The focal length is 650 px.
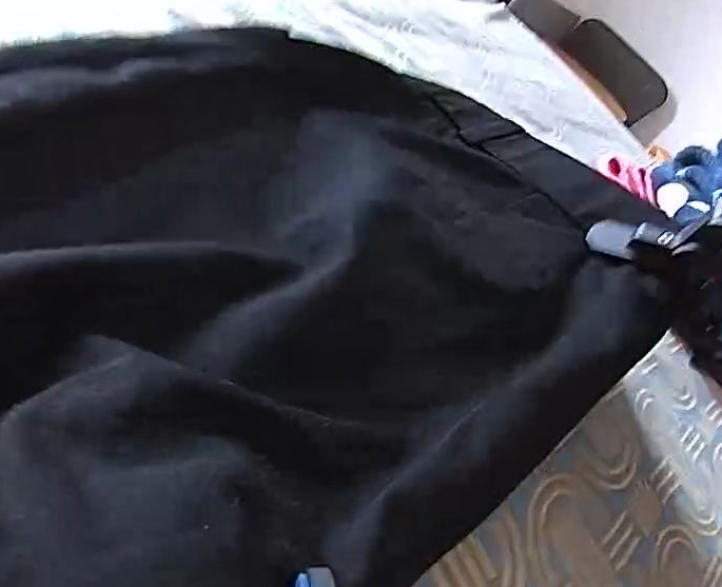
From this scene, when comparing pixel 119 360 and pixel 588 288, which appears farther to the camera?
pixel 588 288

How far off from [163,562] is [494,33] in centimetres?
73.7

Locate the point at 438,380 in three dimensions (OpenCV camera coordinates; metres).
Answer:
(0.024, 0.026, 0.200)

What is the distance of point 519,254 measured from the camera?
0.263 m

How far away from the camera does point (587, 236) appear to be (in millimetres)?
299

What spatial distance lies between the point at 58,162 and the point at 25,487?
0.355ft

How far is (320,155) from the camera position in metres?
0.248

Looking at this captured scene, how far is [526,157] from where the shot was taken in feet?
1.101

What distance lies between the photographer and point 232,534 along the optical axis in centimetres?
12.2

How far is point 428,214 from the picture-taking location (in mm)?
248

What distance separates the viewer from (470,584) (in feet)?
0.648

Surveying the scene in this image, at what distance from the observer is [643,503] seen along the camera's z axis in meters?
0.287

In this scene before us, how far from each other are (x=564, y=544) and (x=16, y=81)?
0.263m

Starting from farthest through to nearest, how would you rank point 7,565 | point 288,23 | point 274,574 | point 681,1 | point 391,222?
point 681,1 > point 288,23 > point 391,222 > point 274,574 > point 7,565

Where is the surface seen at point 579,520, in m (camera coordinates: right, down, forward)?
(0.094, 0.089, 0.250)

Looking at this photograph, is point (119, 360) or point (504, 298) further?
point (504, 298)

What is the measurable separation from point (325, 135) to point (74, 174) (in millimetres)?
109

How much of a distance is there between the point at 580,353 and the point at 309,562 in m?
0.139

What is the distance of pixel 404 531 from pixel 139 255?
0.100 metres

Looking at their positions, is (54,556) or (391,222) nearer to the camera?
(54,556)

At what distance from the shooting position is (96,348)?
0.484 ft

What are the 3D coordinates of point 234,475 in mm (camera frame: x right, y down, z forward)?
(-27, 39, 133)

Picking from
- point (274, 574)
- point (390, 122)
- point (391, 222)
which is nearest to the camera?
point (274, 574)
